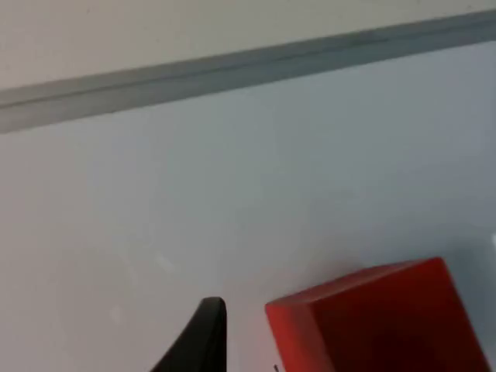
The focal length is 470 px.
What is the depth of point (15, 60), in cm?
19.8
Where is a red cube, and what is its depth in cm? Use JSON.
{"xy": [390, 318], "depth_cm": 14.8}
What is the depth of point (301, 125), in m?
0.223
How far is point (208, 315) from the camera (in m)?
0.100
